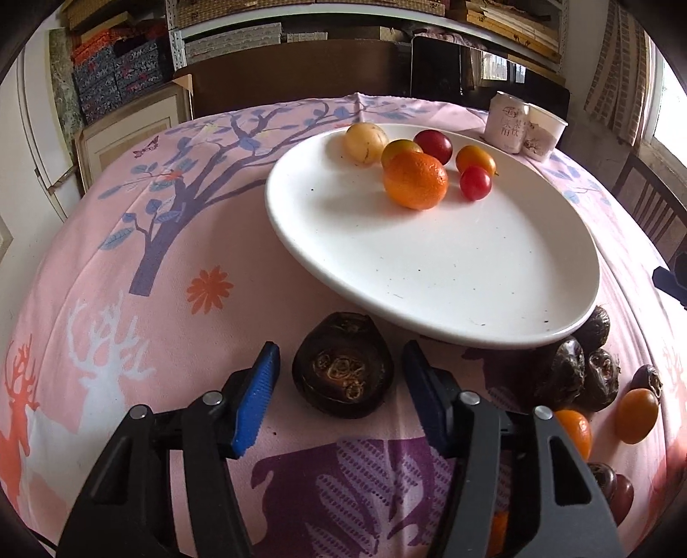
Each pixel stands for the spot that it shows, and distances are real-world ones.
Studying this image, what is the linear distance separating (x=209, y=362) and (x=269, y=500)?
7.5cm

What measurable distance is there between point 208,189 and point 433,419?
0.254m

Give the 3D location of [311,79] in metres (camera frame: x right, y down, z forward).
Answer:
(-0.108, -0.788, 0.796)

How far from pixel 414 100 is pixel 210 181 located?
1.434 feet

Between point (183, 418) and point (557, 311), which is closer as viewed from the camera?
point (183, 418)

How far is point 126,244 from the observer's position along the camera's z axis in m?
0.177

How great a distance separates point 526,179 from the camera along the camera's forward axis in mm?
204

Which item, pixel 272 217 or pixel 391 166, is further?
pixel 391 166

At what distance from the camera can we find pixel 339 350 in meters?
0.106

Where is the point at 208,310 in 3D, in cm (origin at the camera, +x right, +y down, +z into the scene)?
(-7.7, 1.6, 14.1)

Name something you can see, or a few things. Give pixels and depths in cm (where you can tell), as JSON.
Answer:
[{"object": "white plate", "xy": [429, 274], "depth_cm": 14.8}, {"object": "dark water chestnut", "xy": [343, 371]}]

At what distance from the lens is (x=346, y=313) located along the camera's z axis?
0.120 meters

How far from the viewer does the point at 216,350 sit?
125 millimetres

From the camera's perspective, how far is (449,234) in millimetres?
173

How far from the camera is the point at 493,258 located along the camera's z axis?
158 millimetres

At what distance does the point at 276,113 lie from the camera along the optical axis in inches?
13.95

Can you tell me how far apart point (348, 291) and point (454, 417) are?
60 millimetres

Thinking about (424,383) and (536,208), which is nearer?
(424,383)
